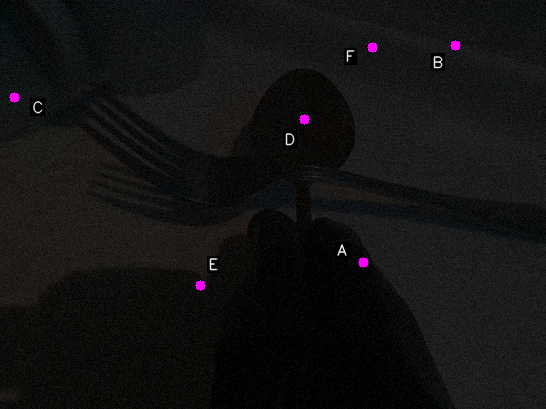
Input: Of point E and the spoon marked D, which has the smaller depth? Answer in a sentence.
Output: Of the two, point E and the spoon marked D, the one nearest the camera is point E.
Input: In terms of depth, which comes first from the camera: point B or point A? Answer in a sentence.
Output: Comparing point B and point A, the smaller distance from the camera belongs to point A.
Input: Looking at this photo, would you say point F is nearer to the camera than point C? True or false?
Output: false
